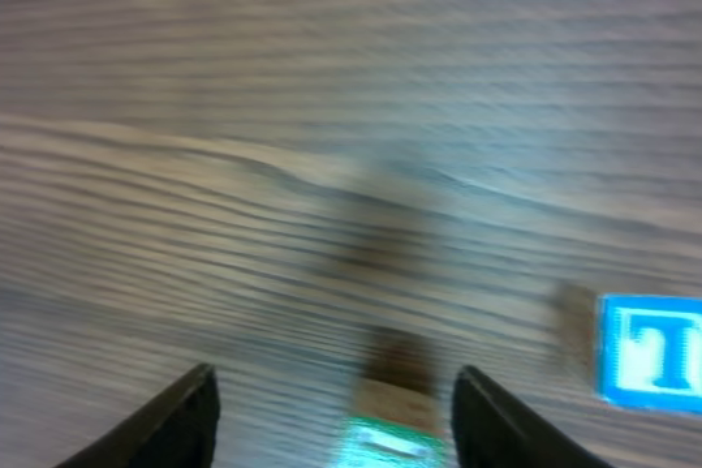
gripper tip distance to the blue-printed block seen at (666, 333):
4 inches
